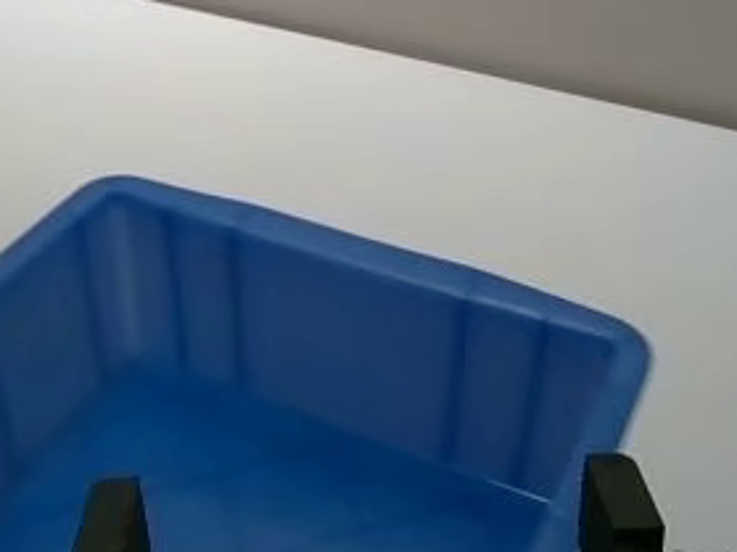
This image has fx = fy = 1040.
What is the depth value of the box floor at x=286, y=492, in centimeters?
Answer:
Roughly 32.2cm from the viewpoint.
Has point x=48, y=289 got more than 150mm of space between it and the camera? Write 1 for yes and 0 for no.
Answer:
1
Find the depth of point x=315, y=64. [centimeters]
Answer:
It's roughly 54.5cm from the lens.
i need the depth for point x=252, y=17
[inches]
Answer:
Roughly 23.2in from the viewpoint.
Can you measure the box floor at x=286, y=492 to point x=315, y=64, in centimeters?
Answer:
Just about 28.6cm.
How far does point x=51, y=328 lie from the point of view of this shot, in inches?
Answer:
Its depth is about 12.4in.
